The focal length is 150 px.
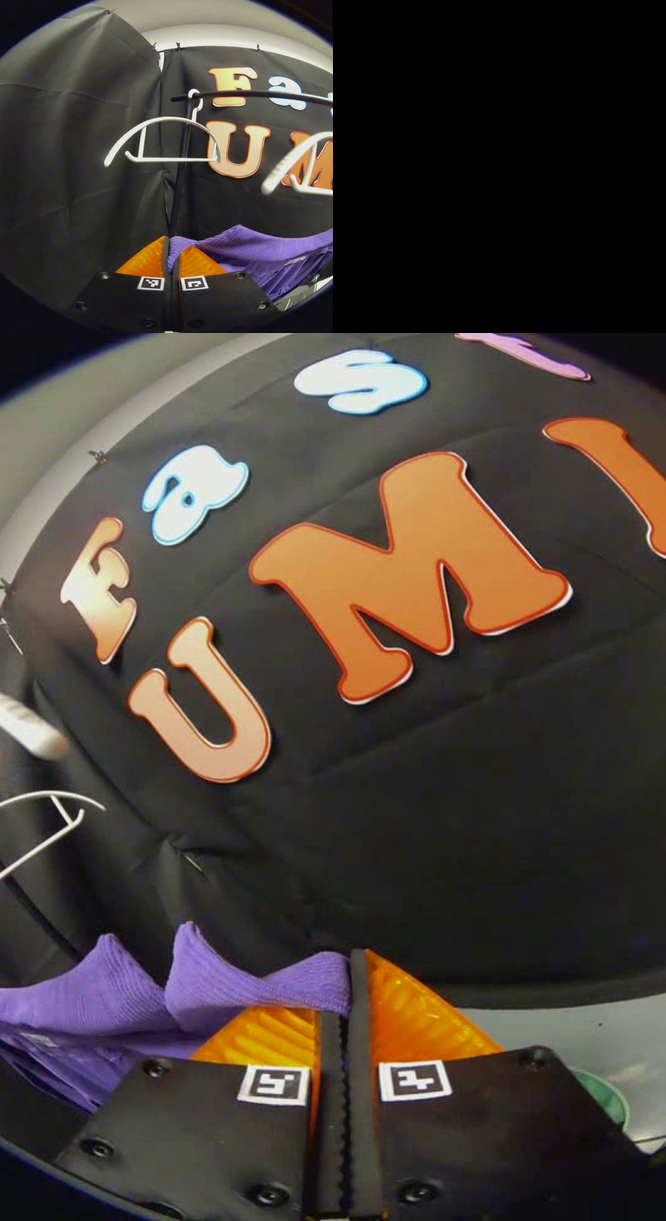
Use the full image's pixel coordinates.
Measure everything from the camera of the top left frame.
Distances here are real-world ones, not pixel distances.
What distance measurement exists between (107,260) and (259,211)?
824 mm

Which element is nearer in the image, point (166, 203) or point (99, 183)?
point (99, 183)

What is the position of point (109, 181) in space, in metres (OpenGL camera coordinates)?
(-0.207, -0.061, -0.505)

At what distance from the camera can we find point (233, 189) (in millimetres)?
755

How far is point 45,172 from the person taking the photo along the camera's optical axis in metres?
0.28

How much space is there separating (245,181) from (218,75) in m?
0.70

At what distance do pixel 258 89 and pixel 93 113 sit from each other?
777mm

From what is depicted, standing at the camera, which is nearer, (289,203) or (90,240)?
(90,240)

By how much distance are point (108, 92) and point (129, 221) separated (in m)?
0.62

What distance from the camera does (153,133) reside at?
0.79m

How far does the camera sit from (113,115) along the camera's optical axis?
1.604ft

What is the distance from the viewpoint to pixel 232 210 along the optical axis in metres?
0.77

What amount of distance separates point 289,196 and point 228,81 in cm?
79.5

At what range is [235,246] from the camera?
0.394ft

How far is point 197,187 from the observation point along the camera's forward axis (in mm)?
868

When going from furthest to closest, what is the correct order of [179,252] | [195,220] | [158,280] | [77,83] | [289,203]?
[195,220] > [289,203] > [77,83] > [179,252] > [158,280]

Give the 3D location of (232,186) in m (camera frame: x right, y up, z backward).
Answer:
(0.367, -0.126, -0.758)

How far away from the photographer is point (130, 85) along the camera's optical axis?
21.86 inches

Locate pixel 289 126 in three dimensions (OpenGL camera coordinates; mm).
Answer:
(611, 234, -518)

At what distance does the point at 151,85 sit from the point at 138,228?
88.2cm

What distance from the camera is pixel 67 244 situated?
12.48 inches

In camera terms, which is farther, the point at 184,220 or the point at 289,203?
the point at 184,220

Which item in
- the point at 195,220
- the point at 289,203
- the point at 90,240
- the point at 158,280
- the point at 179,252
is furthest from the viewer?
the point at 195,220
